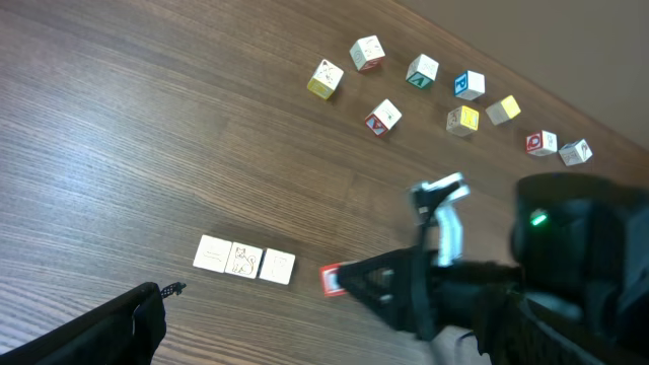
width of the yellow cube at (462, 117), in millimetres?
42 millimetres
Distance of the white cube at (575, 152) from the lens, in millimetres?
527 millimetres
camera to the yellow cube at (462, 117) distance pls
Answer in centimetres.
45.2 centimetres
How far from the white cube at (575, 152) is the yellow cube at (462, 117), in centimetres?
23.1 centimetres
